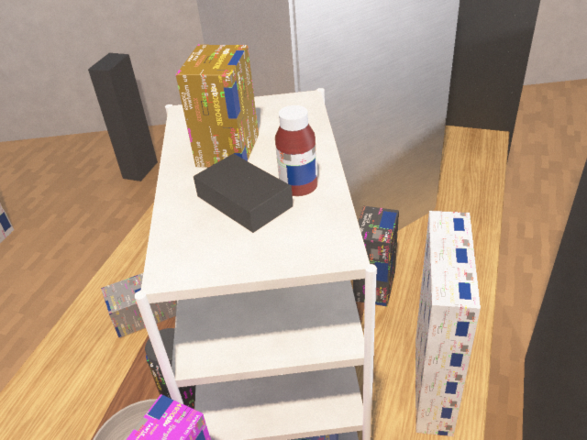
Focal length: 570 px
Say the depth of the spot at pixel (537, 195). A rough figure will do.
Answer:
2.72 metres
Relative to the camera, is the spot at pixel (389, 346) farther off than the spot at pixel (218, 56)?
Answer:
yep
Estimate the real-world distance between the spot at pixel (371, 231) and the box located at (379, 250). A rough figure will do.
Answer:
0.04 metres
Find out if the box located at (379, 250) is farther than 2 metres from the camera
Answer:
nope
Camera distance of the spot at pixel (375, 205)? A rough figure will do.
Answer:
1.13 metres
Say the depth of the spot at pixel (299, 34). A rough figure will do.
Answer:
0.81 metres
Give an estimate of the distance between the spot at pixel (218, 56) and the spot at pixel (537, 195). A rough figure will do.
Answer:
2.42 metres
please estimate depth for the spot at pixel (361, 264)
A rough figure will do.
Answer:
0.55 metres
